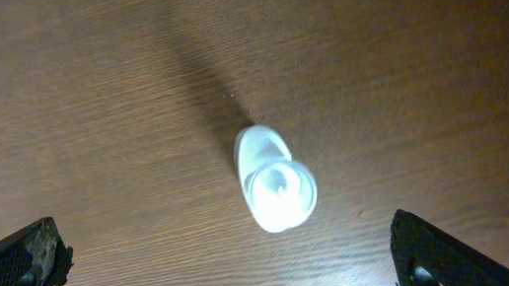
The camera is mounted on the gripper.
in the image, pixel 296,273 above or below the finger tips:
below
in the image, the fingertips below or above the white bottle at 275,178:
below
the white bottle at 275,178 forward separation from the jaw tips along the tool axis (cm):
7
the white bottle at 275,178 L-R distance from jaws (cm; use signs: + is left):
-3
